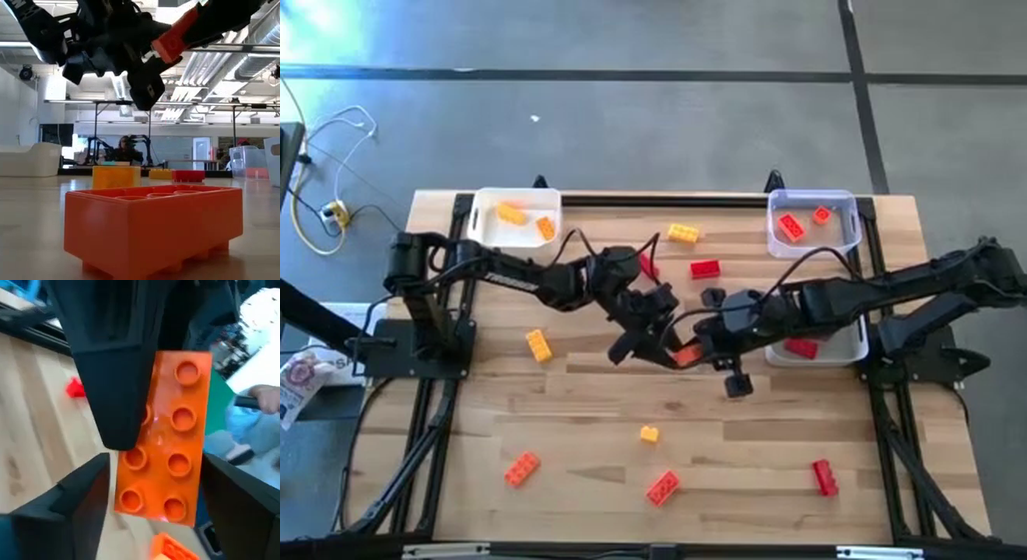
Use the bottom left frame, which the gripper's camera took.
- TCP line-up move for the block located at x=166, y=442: Right 0.2 centimeters, then up 1.6 centimeters.
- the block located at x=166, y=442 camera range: 9.4 centimeters.
